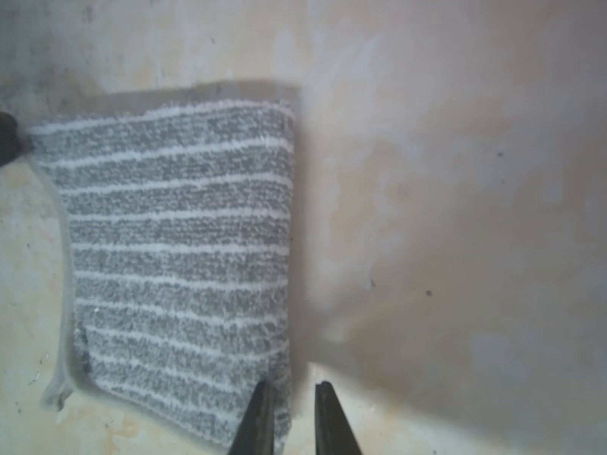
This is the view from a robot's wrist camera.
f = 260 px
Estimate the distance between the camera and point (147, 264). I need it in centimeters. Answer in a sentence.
I'd say 10.6 cm.
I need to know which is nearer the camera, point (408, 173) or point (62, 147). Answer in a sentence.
That's point (408, 173).
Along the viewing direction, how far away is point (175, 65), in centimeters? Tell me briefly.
Roughly 11.5 cm.
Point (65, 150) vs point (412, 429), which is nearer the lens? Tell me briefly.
Going with point (412, 429).
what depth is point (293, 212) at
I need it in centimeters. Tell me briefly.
Around 10.4 cm.
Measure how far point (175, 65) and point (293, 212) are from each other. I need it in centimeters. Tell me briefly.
About 8.2 cm apart.
